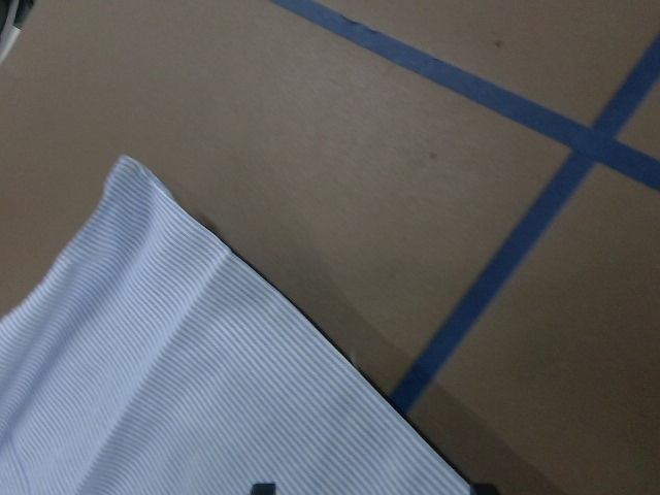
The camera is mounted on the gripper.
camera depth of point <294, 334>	21 cm
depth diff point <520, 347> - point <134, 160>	-11 cm
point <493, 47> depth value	21 cm
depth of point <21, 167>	34 cm
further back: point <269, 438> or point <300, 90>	Point <300, 90>
